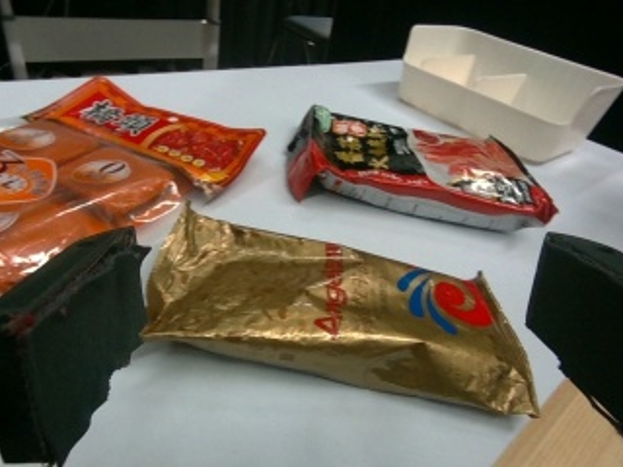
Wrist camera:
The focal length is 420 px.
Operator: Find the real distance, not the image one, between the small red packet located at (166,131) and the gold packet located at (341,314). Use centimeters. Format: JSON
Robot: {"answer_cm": 24.2}
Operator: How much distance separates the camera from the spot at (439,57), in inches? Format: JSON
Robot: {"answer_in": 21.8}
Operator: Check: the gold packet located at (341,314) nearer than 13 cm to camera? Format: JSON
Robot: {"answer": false}
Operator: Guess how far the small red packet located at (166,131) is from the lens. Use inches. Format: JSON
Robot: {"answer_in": 14.0}
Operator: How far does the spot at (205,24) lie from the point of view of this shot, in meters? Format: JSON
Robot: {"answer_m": 1.778}
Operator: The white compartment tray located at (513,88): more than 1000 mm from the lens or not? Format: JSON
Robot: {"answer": false}
